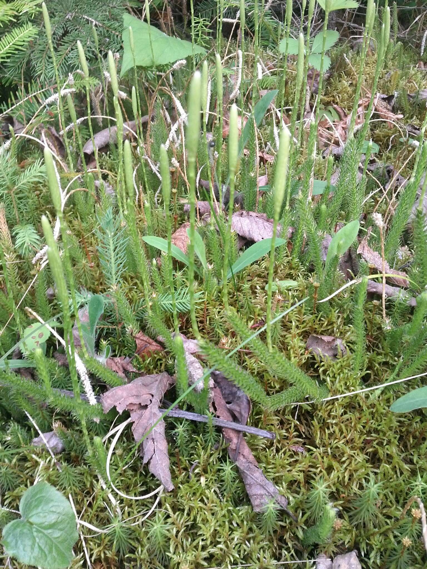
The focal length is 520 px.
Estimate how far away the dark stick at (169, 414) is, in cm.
33.9
